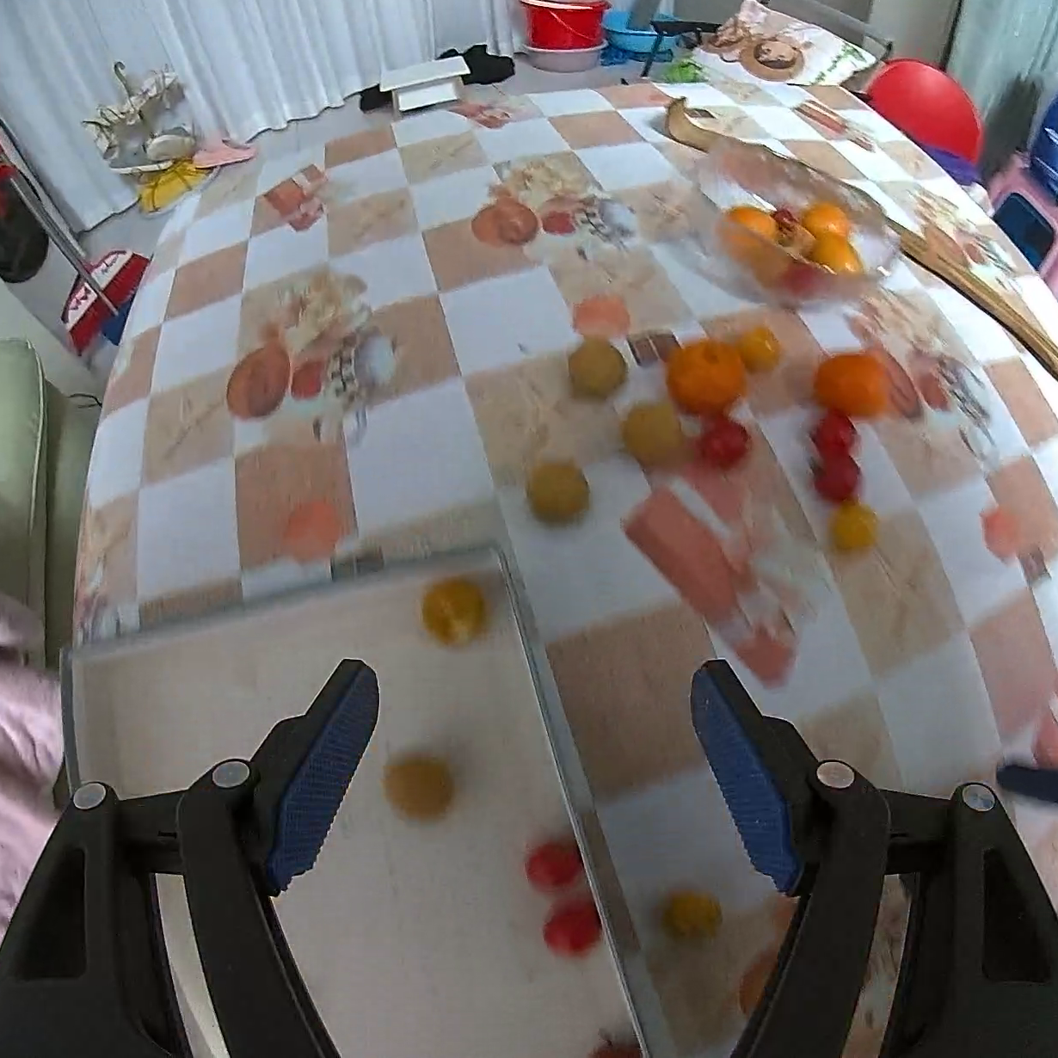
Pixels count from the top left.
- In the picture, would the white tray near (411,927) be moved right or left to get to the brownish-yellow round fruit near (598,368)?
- Right.
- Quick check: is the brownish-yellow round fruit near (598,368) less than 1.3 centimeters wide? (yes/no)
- No.
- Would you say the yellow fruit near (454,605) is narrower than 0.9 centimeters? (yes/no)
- No.
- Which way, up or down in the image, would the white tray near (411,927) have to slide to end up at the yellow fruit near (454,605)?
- Up.
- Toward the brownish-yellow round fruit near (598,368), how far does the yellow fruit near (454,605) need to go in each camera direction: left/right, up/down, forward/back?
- 5.6 centimeters to the right; 9.7 centimeters up; 4.0 centimeters forward.
